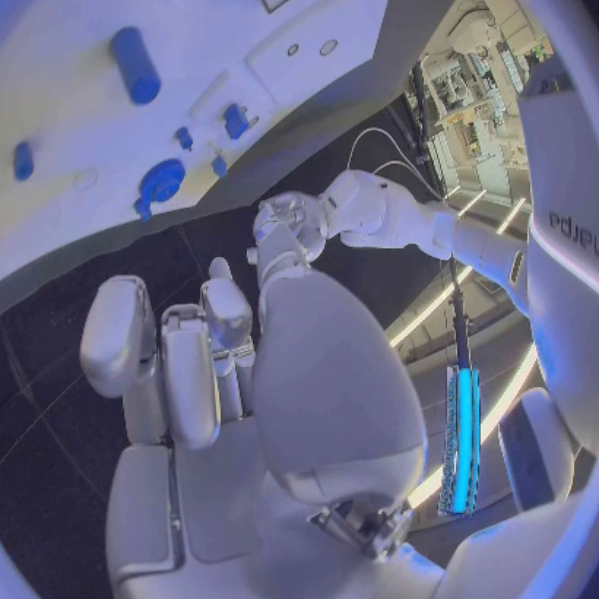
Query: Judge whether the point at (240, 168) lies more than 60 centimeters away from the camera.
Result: nope
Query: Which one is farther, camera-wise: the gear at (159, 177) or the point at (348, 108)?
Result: the point at (348, 108)
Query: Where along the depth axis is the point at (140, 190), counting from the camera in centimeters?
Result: about 16.8 centimeters
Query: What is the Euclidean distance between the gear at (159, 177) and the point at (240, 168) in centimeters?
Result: about 21.8 centimeters
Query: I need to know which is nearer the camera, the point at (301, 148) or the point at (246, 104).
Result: the point at (246, 104)
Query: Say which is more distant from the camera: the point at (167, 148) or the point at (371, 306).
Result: the point at (371, 306)
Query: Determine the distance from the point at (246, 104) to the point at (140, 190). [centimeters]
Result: about 14.7 centimeters
